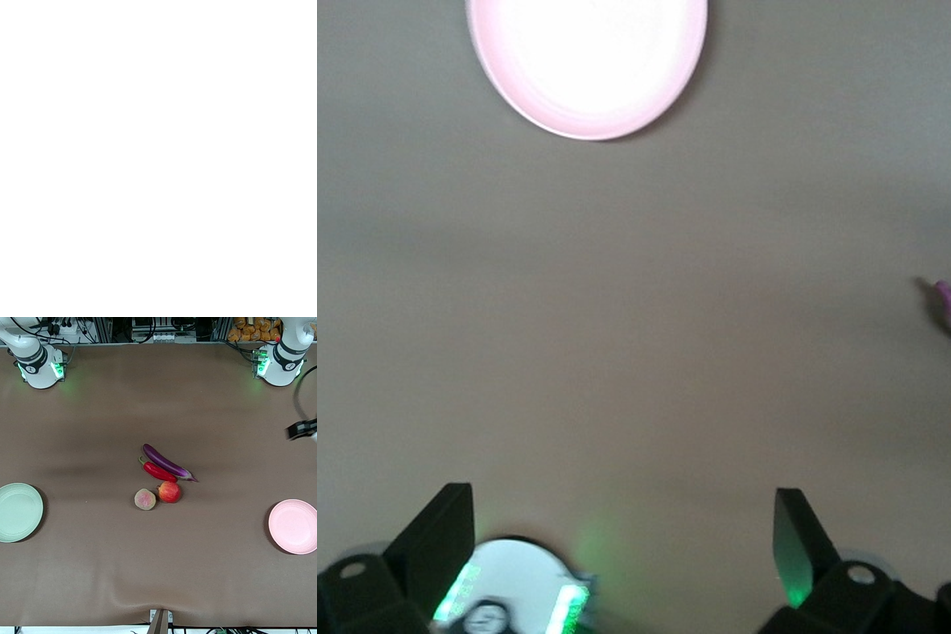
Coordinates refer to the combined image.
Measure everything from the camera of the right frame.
<question>Quick one: how much further out is the surface at (x=557, y=349) than the surface at (x=812, y=160)?</question>
<answer>About 116 millimetres further away.</answer>
<question>So is the surface at (x=587, y=373) further from the camera than 800 millimetres, would you say? (Y/N)</question>
<answer>N</answer>
<question>Tell me the distance from the viewpoint to the pink plate at (x=587, y=60).</question>
<answer>The depth is 447 millimetres.</answer>
<question>How far is the surface at (x=828, y=131) from where the picture was taken?</question>
<answer>Somewhere near 443 millimetres.</answer>
<question>How much distance separates the camera from the surface at (x=780, y=311)?</question>
<answer>I'd say 512 millimetres.</answer>
